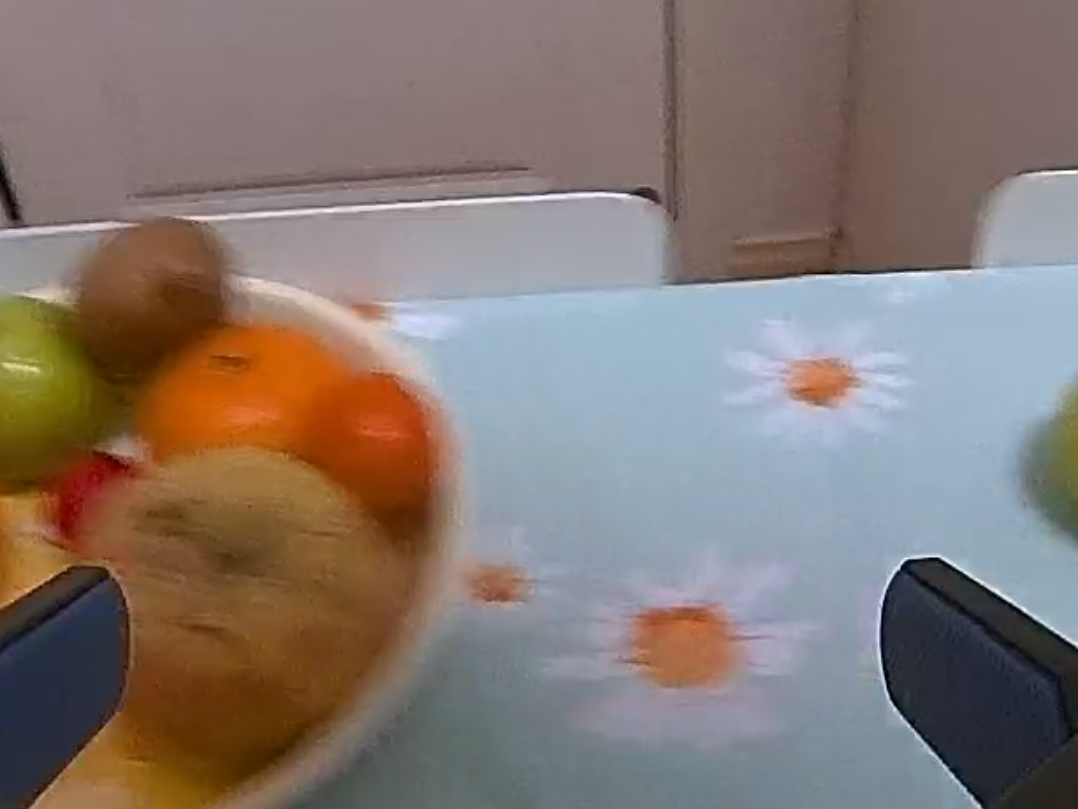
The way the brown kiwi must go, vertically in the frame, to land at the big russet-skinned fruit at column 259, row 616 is down.
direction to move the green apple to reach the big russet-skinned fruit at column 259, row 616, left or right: right
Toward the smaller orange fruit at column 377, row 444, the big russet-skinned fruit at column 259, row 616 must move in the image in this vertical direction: up.
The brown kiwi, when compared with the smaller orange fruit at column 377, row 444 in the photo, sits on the left.
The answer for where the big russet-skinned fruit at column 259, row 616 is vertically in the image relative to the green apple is down.
